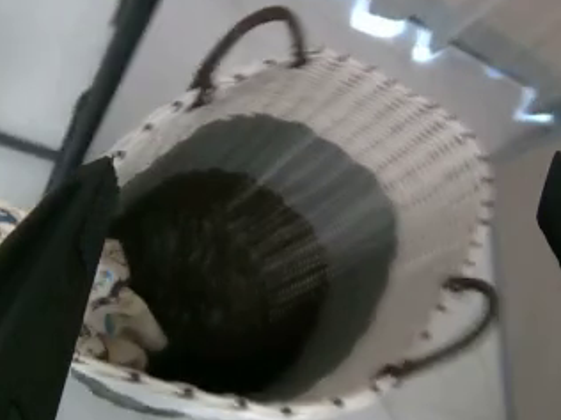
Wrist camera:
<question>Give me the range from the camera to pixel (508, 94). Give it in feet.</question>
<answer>5.1</answer>
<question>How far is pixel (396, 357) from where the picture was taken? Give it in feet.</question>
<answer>1.7</answer>
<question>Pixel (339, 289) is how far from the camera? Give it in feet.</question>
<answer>2.7</answer>
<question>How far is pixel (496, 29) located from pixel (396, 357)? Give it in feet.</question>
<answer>3.8</answer>
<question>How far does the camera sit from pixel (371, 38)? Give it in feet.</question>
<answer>4.4</answer>
